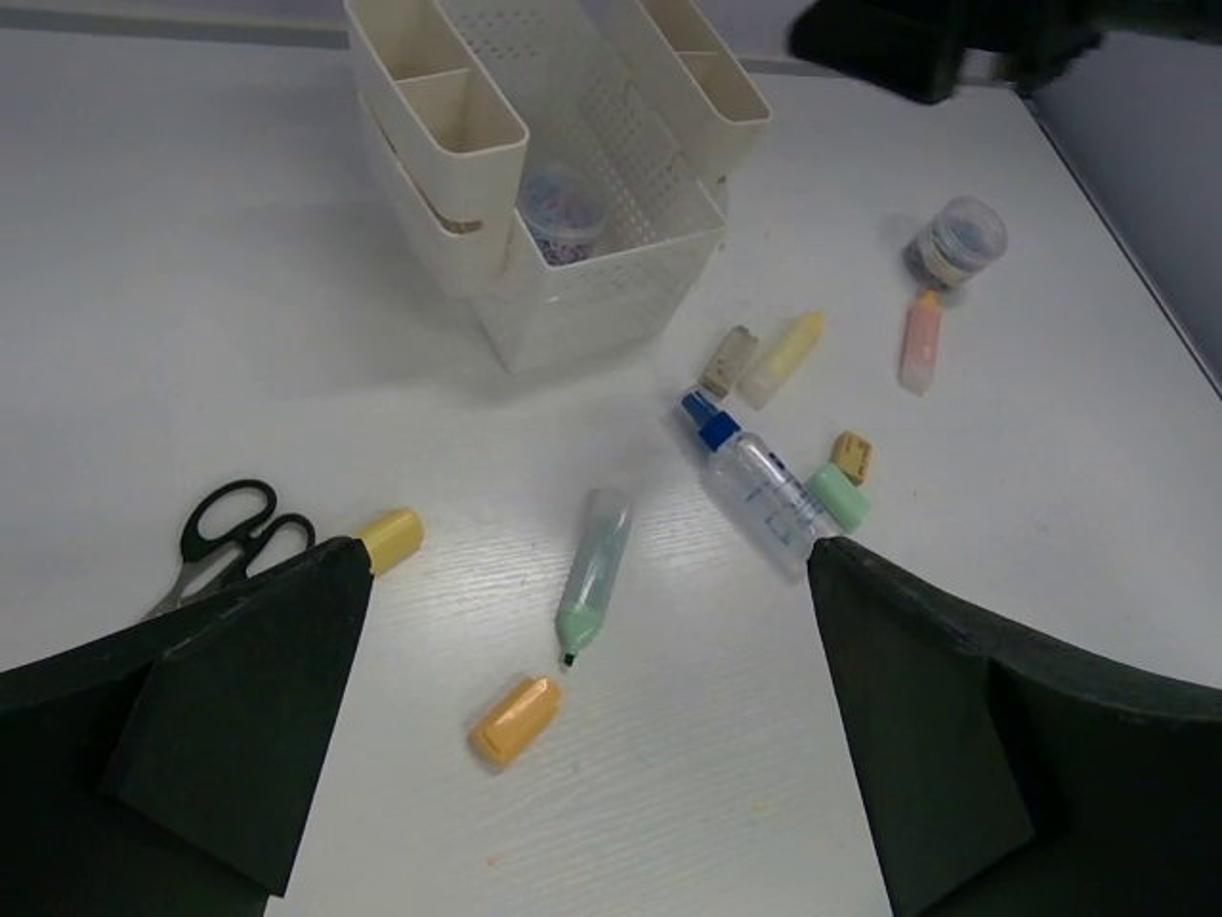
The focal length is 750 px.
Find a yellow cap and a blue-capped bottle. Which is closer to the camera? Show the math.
Yellow cap: pixel (527, 707), depth ≈ 35.7 cm
Blue-capped bottle: pixel (753, 486), depth ≈ 45.2 cm
Depths: 35.7 < 45.2
Closer to the camera: yellow cap
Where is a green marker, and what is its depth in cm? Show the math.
Position in the image: (608, 516)
Opposite edges: (567, 663), (616, 492)
Apparent span = √((616 - 567)² + (663 - 492)²) = 178 px
Actual span ≈ 10.2 cm
Distance = focal length · actual span / apparent span = 750 · 10.2 / 178 = 43.0 cm
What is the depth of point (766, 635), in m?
0.429
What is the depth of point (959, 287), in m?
0.623
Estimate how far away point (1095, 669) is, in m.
0.080
